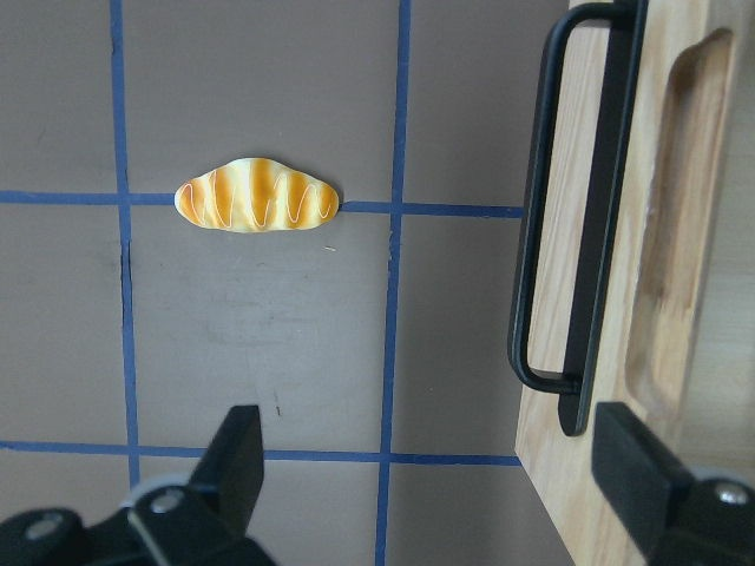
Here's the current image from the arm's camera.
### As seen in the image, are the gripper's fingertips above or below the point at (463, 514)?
above

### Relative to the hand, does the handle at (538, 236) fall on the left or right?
right

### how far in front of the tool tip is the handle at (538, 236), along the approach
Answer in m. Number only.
0.109

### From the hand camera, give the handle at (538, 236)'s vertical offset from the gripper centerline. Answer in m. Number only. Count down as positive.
-0.038

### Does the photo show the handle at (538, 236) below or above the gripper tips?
above

